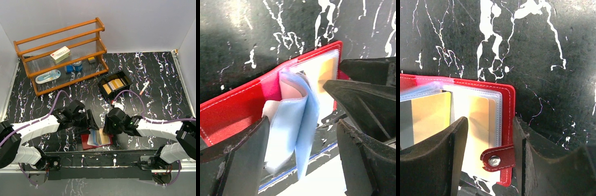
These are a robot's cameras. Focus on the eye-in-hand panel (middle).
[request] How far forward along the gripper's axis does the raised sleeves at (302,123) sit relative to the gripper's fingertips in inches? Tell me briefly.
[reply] About 0.2 inches.
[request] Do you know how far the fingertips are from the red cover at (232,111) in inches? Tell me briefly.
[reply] About 2.3 inches.
